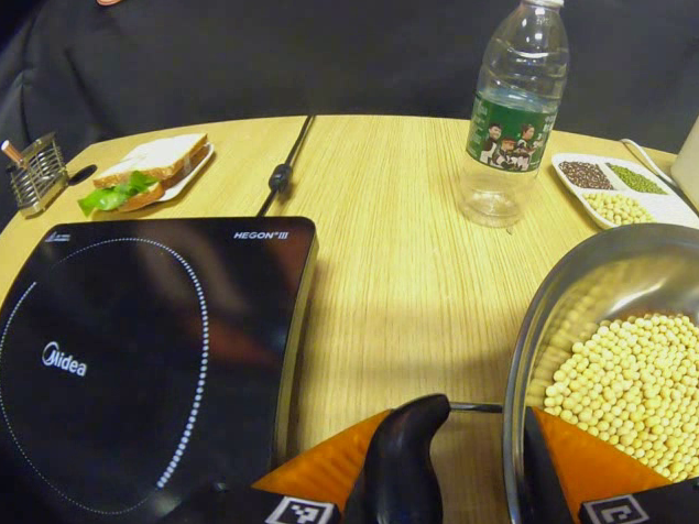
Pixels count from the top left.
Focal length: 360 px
Is the steel pot located at [685, 272] or the surface at [288, 122] the nearer one? Looks like the steel pot located at [685, 272].
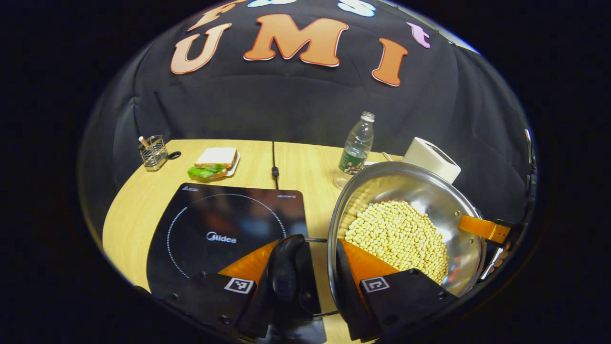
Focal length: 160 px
Is the steel pot located at [410, 188] or the surface at [374, 225] the nearer one? Looks like the surface at [374, 225].
